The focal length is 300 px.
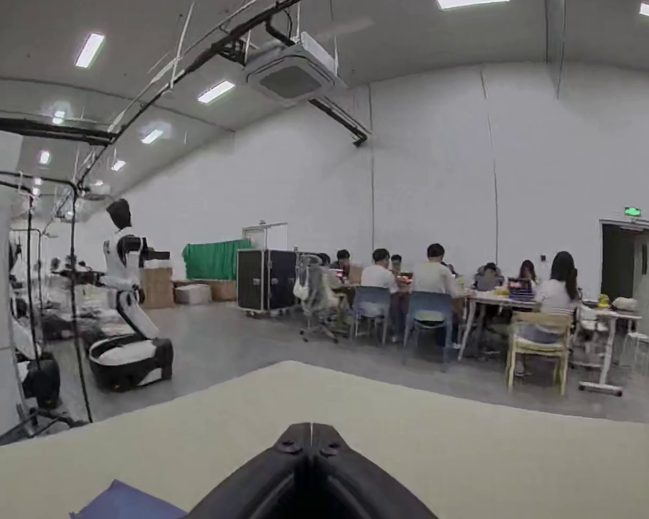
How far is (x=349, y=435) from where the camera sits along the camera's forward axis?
2.581 ft

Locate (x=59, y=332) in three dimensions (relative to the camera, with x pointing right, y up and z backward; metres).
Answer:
(-3.601, -0.845, -2.964)

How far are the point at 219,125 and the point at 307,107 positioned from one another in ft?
9.009

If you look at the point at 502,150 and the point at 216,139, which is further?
the point at 216,139

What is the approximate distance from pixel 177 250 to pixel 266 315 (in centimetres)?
498.5

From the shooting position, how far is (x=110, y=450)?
57.0 cm

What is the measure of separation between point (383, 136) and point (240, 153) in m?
4.432

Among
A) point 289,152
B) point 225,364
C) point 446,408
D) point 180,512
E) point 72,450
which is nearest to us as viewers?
point 180,512

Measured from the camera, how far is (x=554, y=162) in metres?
4.358

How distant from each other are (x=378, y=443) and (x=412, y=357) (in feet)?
8.716

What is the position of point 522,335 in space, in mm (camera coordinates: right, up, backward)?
(1756, -605, -2241)

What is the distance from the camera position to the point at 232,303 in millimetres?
7567

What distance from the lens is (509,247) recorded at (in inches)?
191.00

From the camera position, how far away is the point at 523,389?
2.145m

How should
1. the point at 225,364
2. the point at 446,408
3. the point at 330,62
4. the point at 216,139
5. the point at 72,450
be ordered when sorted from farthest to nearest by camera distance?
the point at 216,139
the point at 330,62
the point at 225,364
the point at 446,408
the point at 72,450

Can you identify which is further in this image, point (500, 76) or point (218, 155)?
point (218, 155)

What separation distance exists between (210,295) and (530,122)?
26.908ft

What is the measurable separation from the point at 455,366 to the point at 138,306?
309.0 cm

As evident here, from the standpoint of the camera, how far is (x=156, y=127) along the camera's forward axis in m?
7.213

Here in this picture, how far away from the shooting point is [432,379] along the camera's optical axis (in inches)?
97.80

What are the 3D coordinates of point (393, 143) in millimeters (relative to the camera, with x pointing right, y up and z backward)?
(1473, 2489, -6107)

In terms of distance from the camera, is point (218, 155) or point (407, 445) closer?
point (407, 445)

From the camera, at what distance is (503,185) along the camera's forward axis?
4915 millimetres
